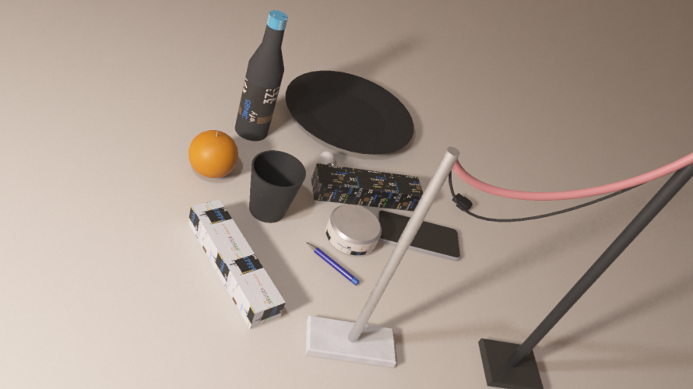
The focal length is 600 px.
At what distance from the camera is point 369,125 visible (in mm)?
1186

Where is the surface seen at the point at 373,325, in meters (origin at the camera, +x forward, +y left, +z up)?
(0.826, -0.037, -0.182)

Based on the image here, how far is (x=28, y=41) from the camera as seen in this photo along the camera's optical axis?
1.07 metres

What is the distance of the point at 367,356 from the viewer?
78.5cm

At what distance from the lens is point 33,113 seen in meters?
0.95

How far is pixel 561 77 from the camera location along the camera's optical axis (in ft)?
5.33

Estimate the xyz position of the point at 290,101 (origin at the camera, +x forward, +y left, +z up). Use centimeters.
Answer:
(114.3, 10.7, 17.8)

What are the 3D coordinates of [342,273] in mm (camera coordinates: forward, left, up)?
(887, 5, -118)

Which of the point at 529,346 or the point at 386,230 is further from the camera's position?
the point at 386,230

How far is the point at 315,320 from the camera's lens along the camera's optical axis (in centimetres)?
80.3

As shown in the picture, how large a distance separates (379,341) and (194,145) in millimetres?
406

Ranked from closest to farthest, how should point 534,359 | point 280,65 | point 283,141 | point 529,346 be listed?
1. point 529,346
2. point 534,359
3. point 280,65
4. point 283,141

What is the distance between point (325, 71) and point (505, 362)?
27.51 inches

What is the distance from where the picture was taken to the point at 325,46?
137.1cm

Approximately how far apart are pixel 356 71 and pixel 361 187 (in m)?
0.43

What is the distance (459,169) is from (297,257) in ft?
1.22

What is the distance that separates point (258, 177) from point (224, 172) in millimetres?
97

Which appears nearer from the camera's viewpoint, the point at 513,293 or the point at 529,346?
the point at 529,346

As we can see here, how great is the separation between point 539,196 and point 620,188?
3.21 inches

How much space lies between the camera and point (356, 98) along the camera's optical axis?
1.24 metres

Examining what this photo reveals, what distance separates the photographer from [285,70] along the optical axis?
124.8 cm

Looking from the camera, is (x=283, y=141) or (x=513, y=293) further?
(x=283, y=141)

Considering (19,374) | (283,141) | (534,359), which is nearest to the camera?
(19,374)
